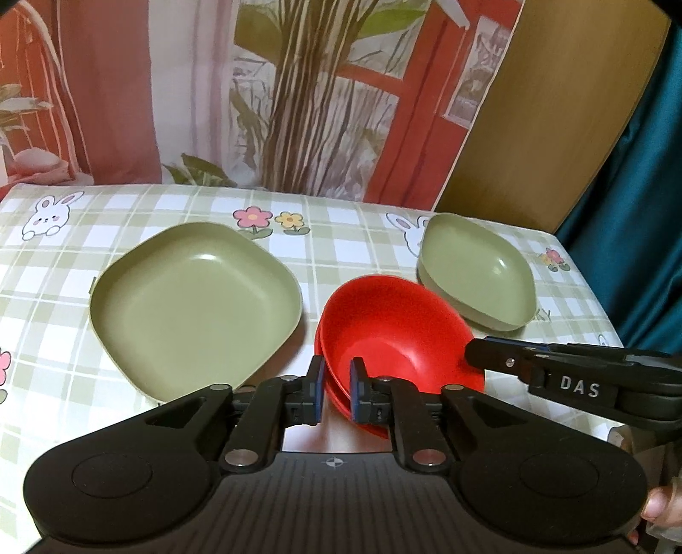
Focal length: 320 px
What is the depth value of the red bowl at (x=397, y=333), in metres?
0.221 metres
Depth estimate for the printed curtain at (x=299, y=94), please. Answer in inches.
11.6 inches
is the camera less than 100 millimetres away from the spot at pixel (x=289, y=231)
no
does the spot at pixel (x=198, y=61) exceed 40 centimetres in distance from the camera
no
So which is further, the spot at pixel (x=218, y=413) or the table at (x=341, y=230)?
the table at (x=341, y=230)
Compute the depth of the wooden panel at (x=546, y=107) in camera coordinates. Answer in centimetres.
31.5 centimetres
